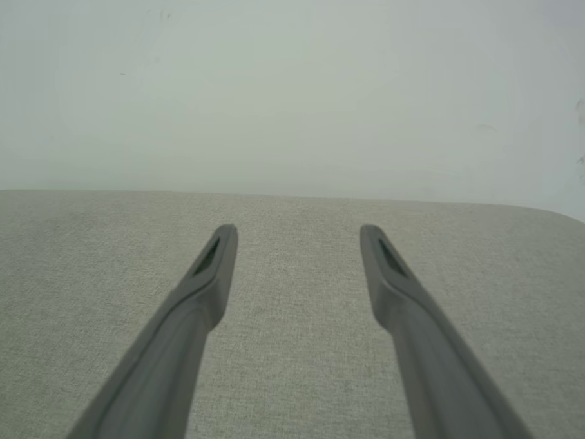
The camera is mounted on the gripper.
Can you tell how much farther the camera is from pixel (571, 87) than from pixel (469, 260)?
Answer: About 0.159 meters.
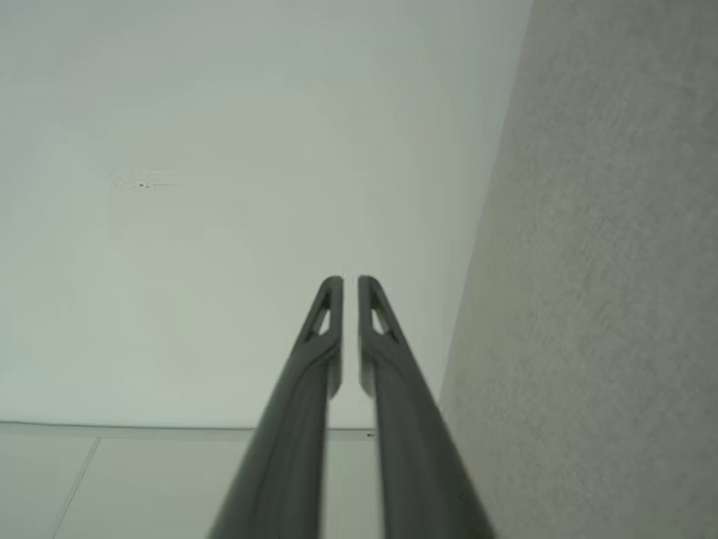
Can you tell how much farther the camera is from pixel (432, 118) than from pixel (596, 383)?
Answer: About 0.320 meters.
